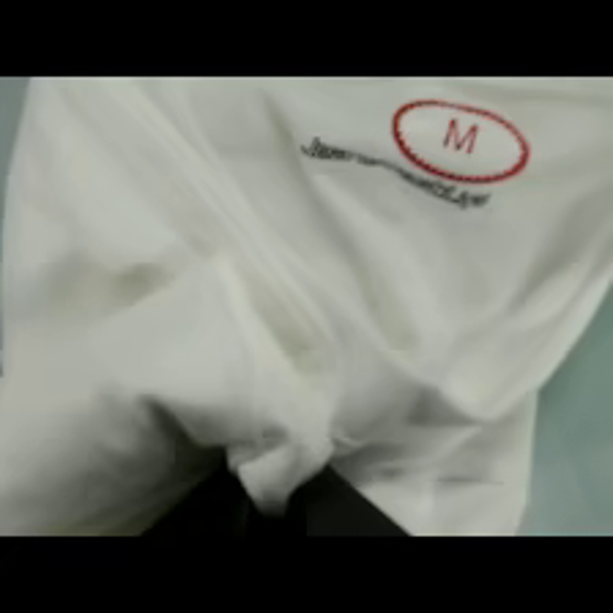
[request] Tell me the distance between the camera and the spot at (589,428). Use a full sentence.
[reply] Looking through the camera, the spot at (589,428) is about 18.0 cm away.
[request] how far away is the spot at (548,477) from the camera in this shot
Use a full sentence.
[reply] The depth of the spot at (548,477) is 18.3 cm.
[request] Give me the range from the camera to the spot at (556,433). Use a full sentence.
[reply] By my estimate, the spot at (556,433) is 18.2 cm from the camera.
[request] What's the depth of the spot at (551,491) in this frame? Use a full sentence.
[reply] The estimated depth of the spot at (551,491) from the camera is 18.3 cm.
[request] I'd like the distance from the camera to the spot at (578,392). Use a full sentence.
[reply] The distance between the lens and the spot at (578,392) is 18.0 cm.
